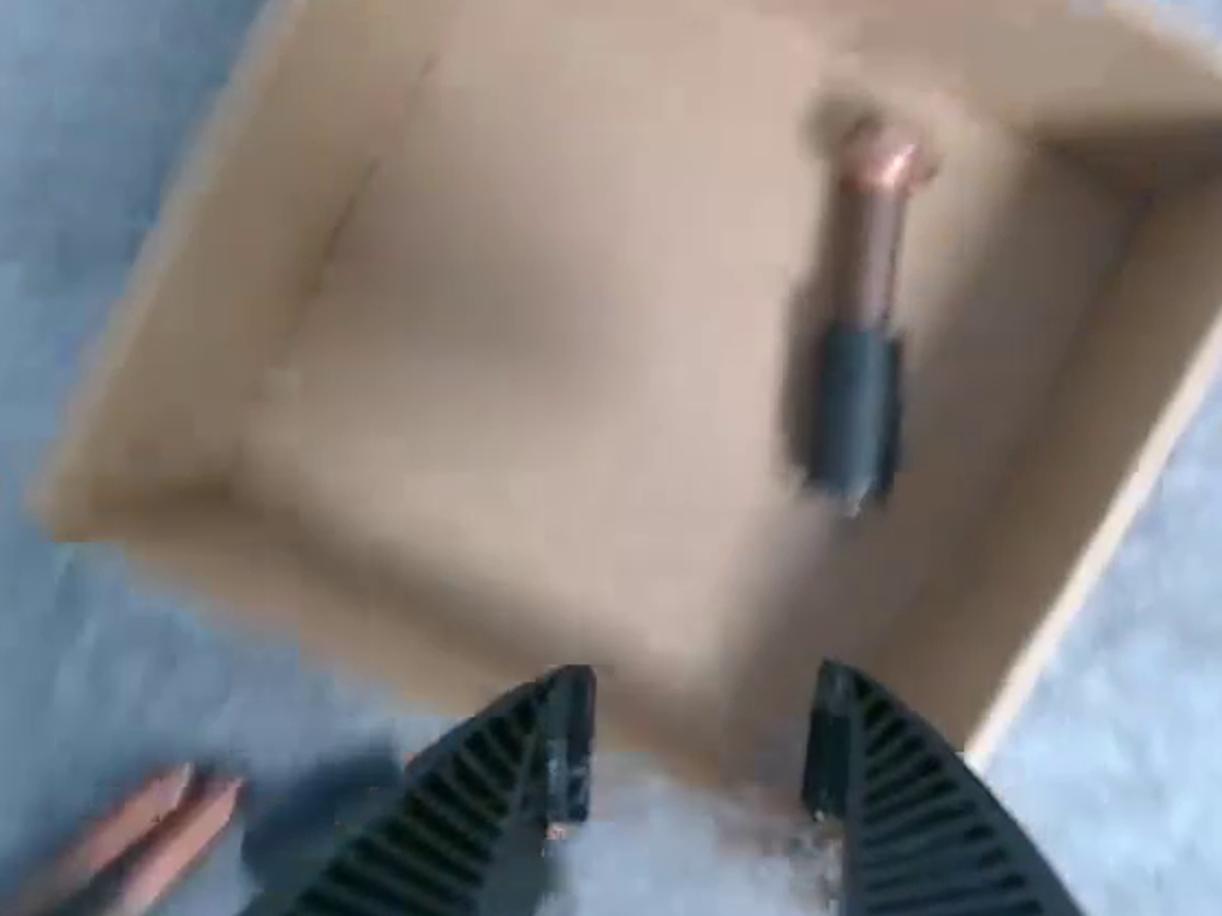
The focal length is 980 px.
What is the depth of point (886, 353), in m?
0.18
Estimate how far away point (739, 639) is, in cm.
20.2
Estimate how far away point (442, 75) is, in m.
0.20
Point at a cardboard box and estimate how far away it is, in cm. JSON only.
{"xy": [438, 396], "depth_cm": 20.0}
